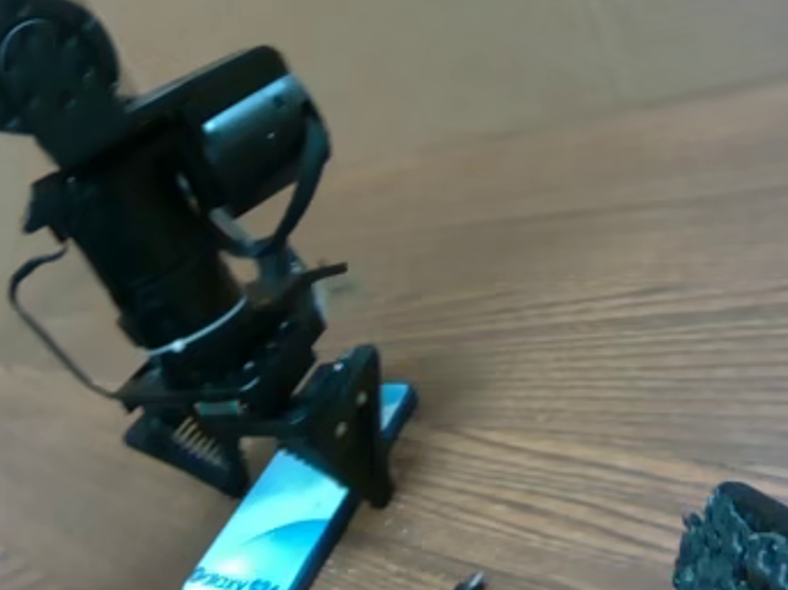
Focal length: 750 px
What's the spacing between the jaw tips and the phone?
304 mm
